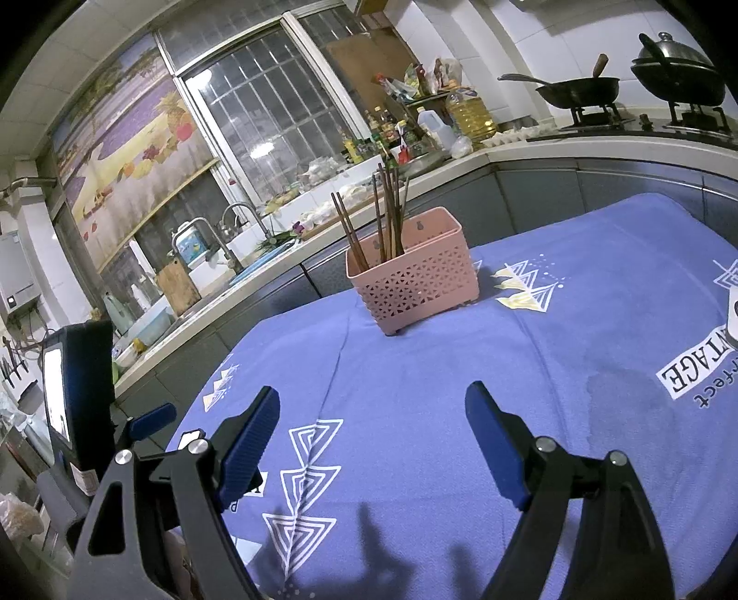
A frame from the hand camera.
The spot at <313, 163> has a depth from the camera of 123cm.
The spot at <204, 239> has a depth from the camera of 125cm.
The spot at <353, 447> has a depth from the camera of 28cm.
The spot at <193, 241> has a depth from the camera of 121cm.
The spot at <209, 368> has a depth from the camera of 91cm.
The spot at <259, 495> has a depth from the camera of 27cm.
